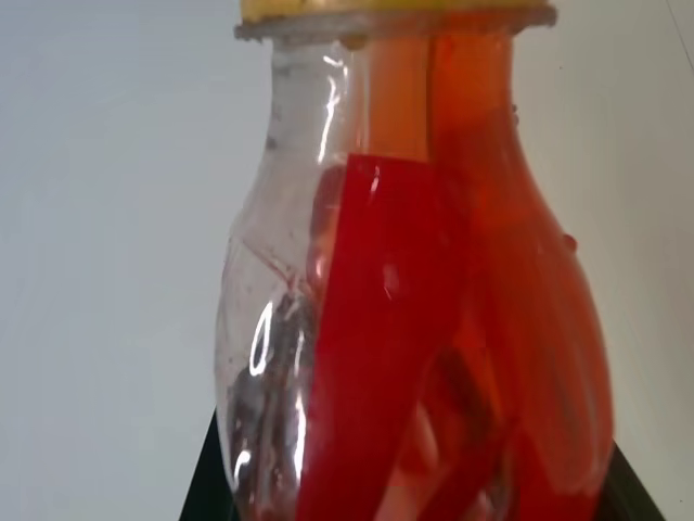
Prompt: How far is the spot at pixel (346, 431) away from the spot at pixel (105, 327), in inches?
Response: Approximately 12.8 in

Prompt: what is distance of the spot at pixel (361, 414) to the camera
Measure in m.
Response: Approximately 0.069 m

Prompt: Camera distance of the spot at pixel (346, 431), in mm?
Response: Approximately 65 mm

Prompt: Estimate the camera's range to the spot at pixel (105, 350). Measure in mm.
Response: Approximately 331 mm

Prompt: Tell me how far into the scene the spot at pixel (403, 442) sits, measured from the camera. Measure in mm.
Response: Approximately 65 mm

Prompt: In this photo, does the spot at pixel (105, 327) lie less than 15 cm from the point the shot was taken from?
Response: No

